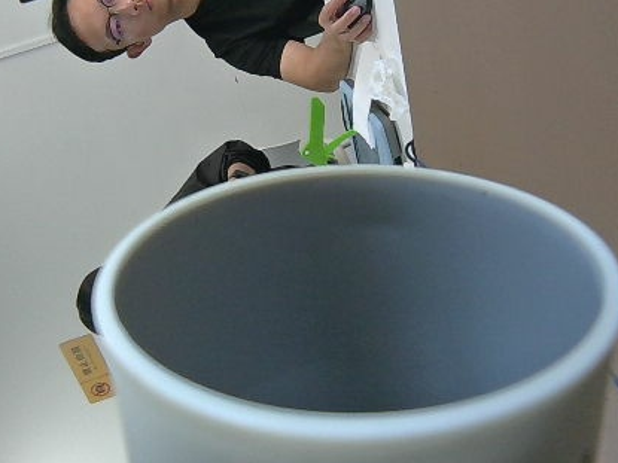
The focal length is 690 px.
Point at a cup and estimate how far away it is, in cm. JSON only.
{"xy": [356, 447], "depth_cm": 8.1}
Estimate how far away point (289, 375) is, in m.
0.15
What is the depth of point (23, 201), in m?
2.75
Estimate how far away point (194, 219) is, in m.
0.14
